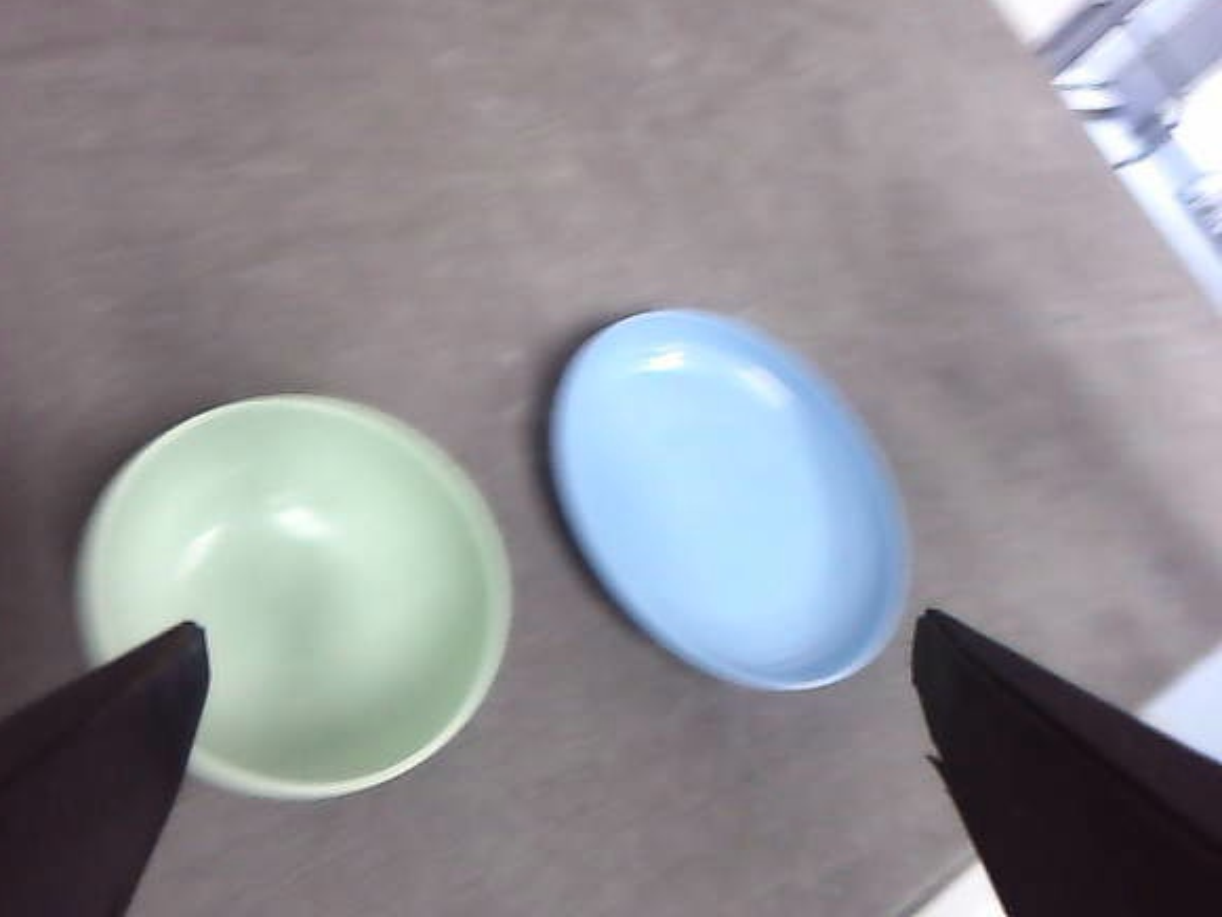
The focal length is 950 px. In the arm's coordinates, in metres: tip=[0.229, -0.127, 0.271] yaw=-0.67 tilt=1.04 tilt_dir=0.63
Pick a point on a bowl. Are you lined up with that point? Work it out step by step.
Bowl: pixel (297, 589)
Going straight down, the gripper lands: below the picture
Error right in the picture ≈ -0.004 m
Error up in the picture ≈ 0.110 m
Picture right, in the arm's axes = (cos(yaw), sin(yaw)) = (cos(-0.67), sin(-0.67)) = (0.784, -0.621)
Picture up, in the arm's axes = (-sin(yaw), cos(yaw)) = (0.621, 0.784)
Move = error right × picture right + error up × picture up = -0.004 × (0.784, -0.621) + 0.110 × (0.621, 0.784) = (0.065, 0.089) m
Goal = tip + move = (0.229, -0.127) + (0.065, 0.089) = (0.294, -0.038) m
Length of the move = √(0.065² + 0.089²) = 0.110 m
Lined up (within 0.02 m)? 0.110 ≥ 0.02, so no
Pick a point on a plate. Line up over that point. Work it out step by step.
Plate: pixel (728, 495)
Going straight down, the gripper lands: below the picture
Error right in the picture ≈ 0.200 m
Error up in the picture ≈ 0.202 m
Picture right, in the arm's axes = (cos(yaw), sin(yaw)) = (cos(-0.67), sin(-0.67)) = (0.784, -0.621)
Picture up, in the arm's axes = (-sin(yaw), cos(yaw)) = (0.621, 0.784)
Move = error right × picture right + error up × picture up = 0.200 × (0.784, -0.621) + 0.202 × (0.621, 0.784) = (0.282, 0.034) m
Goal = tip + move = (0.229, -0.127) + (0.282, 0.034) = (0.511, -0.093) m
Length of the move = √(0.282² + 0.034²) = 0.284 m
Lined up to begin with (within 0.02 m)? 0.284 ≥ 0.02, so no
